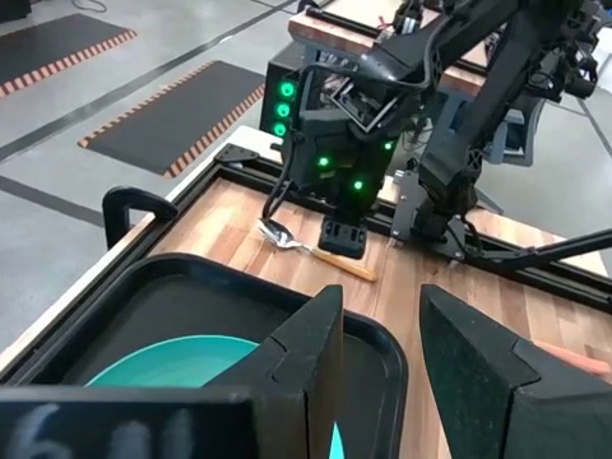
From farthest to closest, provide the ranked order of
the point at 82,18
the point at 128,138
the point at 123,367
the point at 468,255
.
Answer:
the point at 82,18
the point at 128,138
the point at 468,255
the point at 123,367

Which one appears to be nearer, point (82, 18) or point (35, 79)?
point (35, 79)

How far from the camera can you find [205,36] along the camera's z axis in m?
3.482

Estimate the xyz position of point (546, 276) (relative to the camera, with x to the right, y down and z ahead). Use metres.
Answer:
(0.406, 0.079, 0.656)

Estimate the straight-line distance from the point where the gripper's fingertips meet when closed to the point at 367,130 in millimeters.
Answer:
334

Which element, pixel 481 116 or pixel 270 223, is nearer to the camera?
pixel 481 116

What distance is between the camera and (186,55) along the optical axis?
10.256 ft

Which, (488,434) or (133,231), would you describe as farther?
(133,231)

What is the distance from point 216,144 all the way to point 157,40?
1.454m

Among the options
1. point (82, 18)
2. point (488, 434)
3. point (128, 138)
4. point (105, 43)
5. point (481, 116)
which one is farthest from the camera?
point (82, 18)

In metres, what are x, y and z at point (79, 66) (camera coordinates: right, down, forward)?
(-1.383, -1.001, 2.686)

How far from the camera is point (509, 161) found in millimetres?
1897

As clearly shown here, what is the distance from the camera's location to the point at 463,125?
0.561m

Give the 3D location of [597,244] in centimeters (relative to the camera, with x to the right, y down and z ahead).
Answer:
(43.8, 2.2, 57.6)

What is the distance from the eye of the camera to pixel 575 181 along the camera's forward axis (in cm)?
292.8

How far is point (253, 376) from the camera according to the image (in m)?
0.061

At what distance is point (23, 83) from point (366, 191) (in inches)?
103.60

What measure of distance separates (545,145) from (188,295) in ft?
11.958

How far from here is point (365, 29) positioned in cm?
160.1

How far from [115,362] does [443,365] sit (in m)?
0.438

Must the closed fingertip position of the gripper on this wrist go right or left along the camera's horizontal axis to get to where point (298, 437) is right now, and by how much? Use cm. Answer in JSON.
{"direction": "left", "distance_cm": 2.2}

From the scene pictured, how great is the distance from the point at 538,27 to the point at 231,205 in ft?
1.594

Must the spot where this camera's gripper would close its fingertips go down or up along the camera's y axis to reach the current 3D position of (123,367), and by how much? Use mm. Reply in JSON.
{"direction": "down", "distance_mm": 112}

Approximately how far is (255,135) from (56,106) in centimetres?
199.0

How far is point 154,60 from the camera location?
9.720 ft

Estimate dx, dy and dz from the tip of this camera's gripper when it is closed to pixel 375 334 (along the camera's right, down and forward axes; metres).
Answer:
(0.066, 0.111, 0.400)

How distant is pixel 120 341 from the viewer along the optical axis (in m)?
0.464
